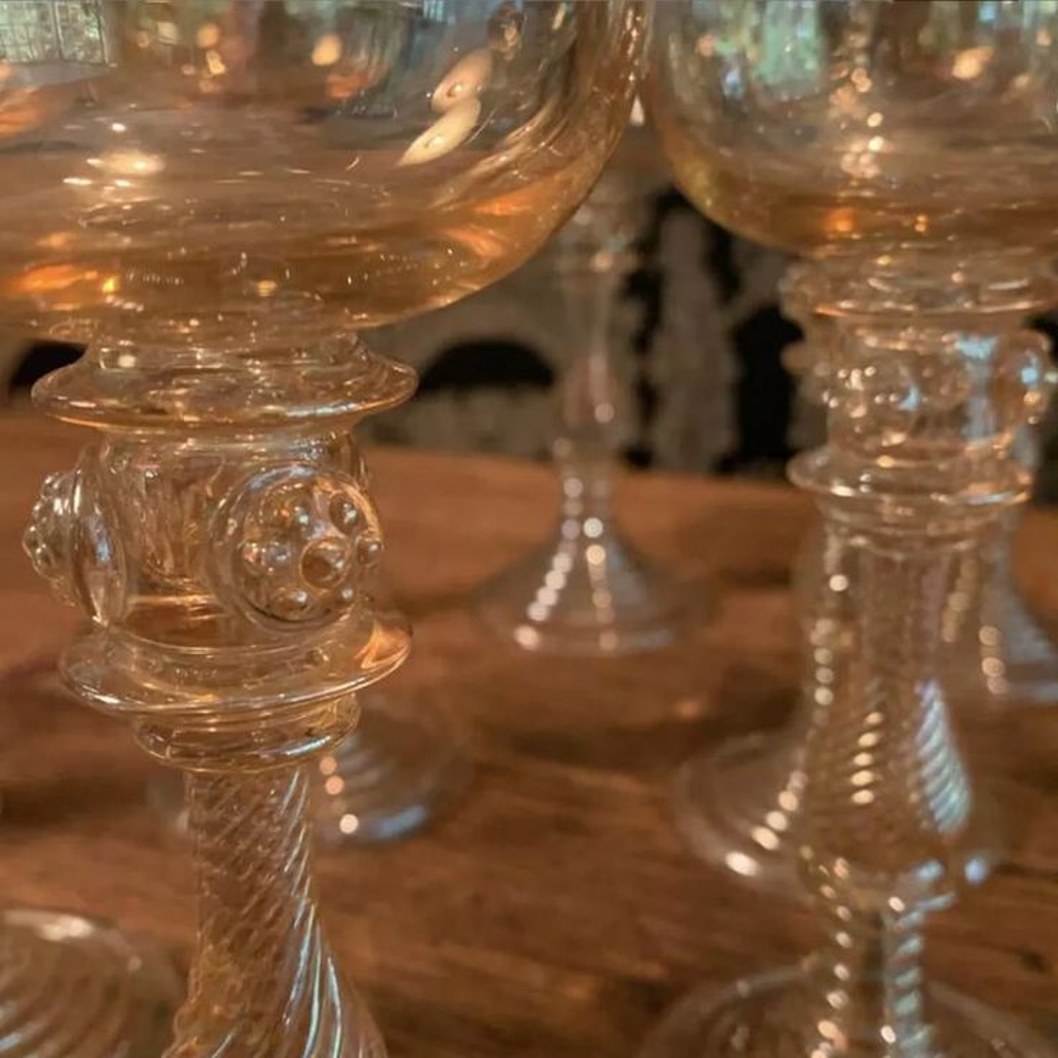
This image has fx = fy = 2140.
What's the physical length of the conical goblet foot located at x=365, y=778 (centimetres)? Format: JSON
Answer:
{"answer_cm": 7.9}
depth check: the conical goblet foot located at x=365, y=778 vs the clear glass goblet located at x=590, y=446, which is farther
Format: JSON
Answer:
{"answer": "clear glass goblet"}
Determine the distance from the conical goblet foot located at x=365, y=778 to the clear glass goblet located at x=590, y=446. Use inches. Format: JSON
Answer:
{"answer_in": 6.8}
